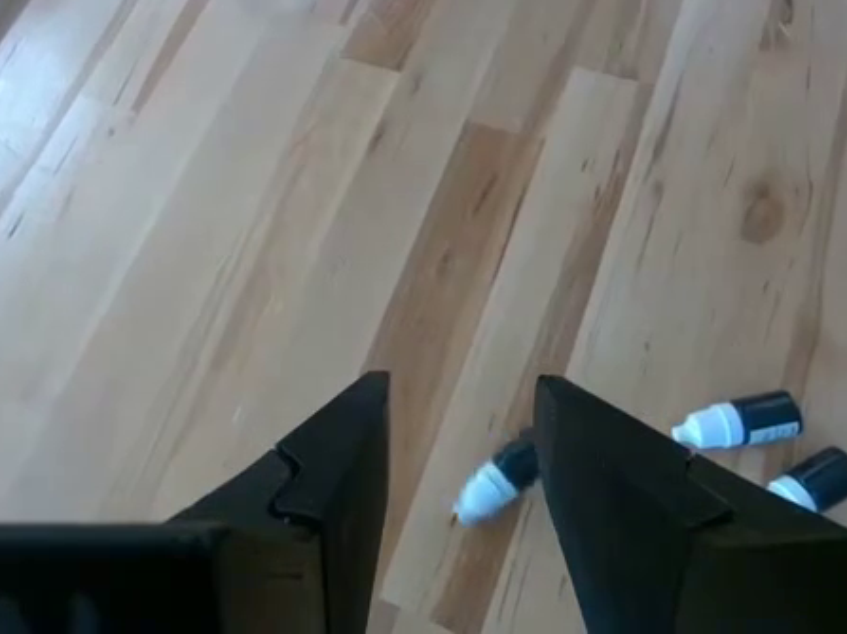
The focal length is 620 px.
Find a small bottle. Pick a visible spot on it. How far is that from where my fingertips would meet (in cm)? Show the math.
Where the fingertips would meet: at (474, 406), depth ≈ 11.0 cm
Small bottle: at (756, 419), depth ≈ 24.8 cm
Forward = object depth − fingertip depth = 24.8 − 11.0 = 13.8 cm
Right of the fingertips ≈ 12.8 cm
Down from the fingertips ≈ 3.0 cm
Straight-line distance = √(forward² + right² + down²) = √(13.8² + 12.8² + 3.0²) = 19.1 cm
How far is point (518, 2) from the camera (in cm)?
35.0
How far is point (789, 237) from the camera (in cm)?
28.8
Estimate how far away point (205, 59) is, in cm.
35.9
